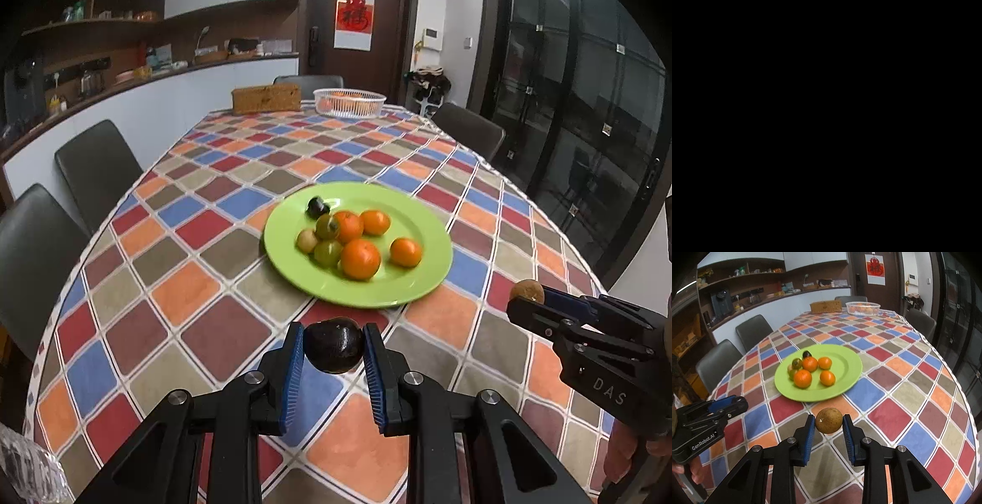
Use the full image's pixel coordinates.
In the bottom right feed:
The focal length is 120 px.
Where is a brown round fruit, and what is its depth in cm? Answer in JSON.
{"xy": [829, 420], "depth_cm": 10.8}
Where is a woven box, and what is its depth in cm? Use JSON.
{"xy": [826, 306], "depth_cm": 79.6}
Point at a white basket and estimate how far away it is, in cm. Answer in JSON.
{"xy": [862, 307], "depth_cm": 65.5}
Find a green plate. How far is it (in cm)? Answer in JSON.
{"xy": [846, 368], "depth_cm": 28.2}
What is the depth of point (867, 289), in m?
1.581
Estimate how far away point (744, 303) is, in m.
1.001
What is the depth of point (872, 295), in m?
1.639
